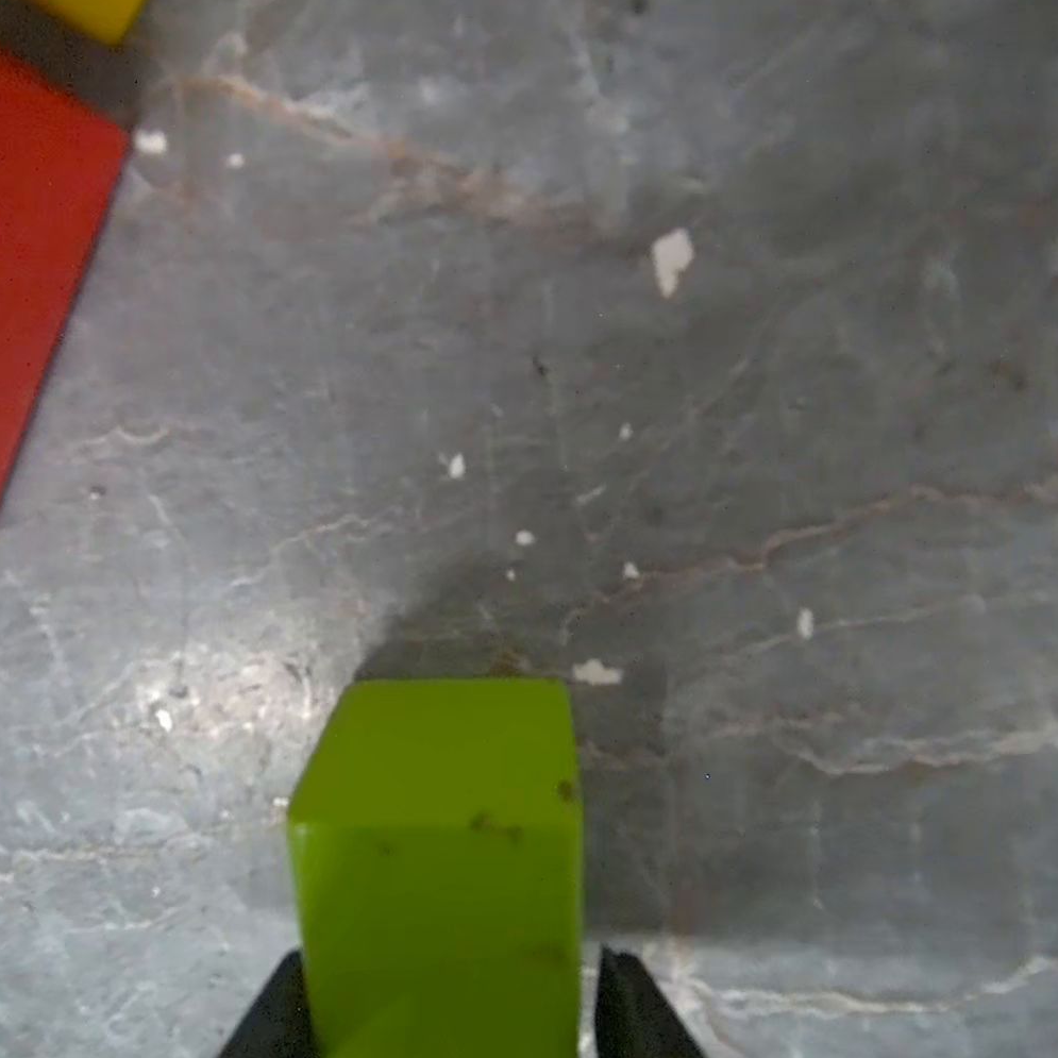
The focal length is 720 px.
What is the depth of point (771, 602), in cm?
9.0
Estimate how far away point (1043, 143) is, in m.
0.074
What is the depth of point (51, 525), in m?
0.094
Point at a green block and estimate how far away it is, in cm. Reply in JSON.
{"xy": [433, 817], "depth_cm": 7.2}
